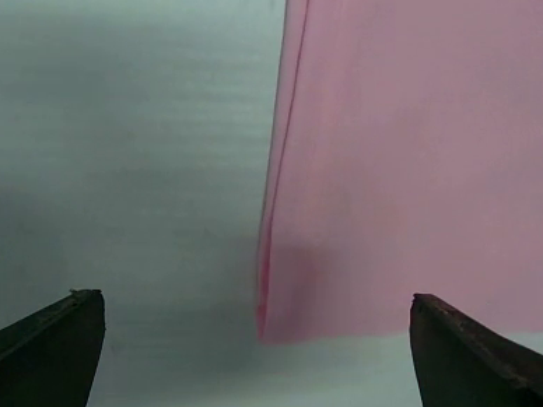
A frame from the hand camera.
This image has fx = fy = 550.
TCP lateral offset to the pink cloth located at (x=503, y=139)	right by 9.0 cm
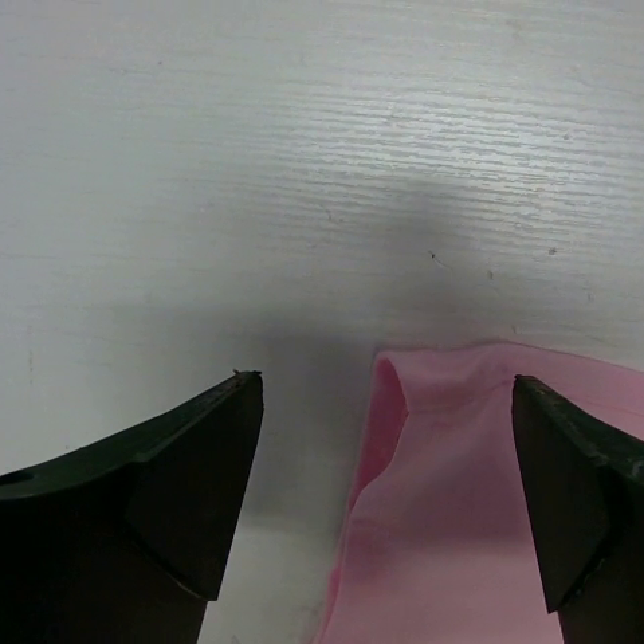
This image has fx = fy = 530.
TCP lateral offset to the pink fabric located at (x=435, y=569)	right by 1.7 cm
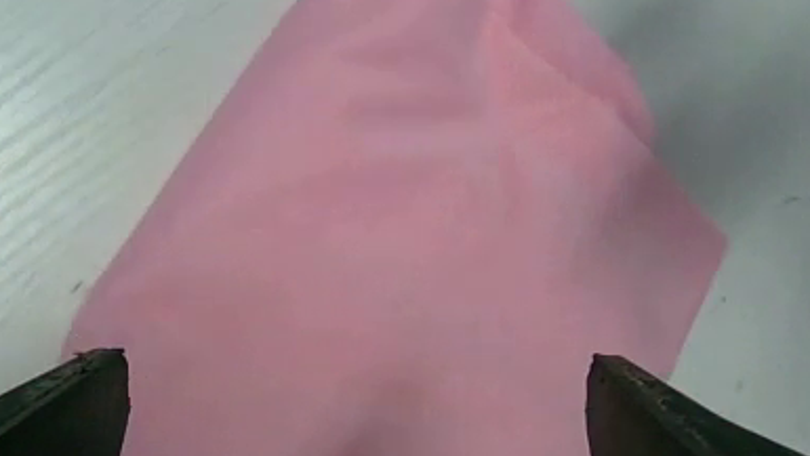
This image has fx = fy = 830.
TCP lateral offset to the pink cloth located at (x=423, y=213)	right by 1.9 cm
